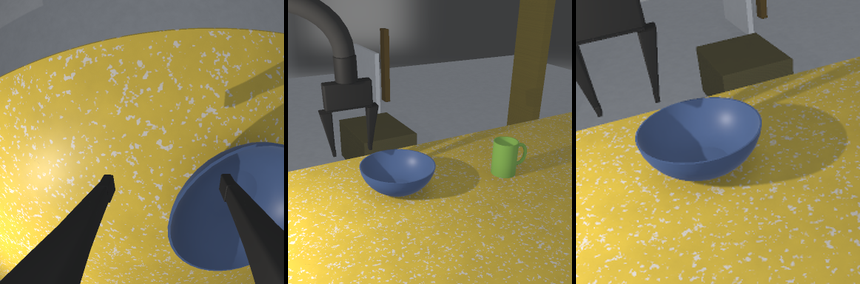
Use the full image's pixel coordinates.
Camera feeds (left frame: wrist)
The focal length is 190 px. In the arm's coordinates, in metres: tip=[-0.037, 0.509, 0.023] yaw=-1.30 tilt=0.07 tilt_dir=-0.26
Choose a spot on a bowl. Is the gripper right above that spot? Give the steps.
Bowl: at (211, 217)
Going straight down, the gripper lands at: (164, 148)
Gap right in the picture ≈ 0.068 m
Gap up in the picture ≈ -0.108 m
Picture right, in the arm's axes = (cos(yaw), sin(yaw)) = (cos(-1.30), sin(-1.30)) = (0.267, -0.964)
Picture up, in the arm's axes = (-sin(yaw), cos(yaw)) = (0.964, 0.267)
Move = gap right * picture right + gap up * picture up = 0.068 * (0.267, -0.964) + (-0.108) * (0.964, 0.267) = (-0.086, -0.094) m
Target = tip + move = (-0.037, 0.509) + (-0.086, -0.094) = (-0.123, 0.415) m
Length of the move = sqrt((-0.086)^2 + (-0.094)^2) = 0.127 m
Lined up (within 0.02 m)? 0.127 >= 0.02, so no
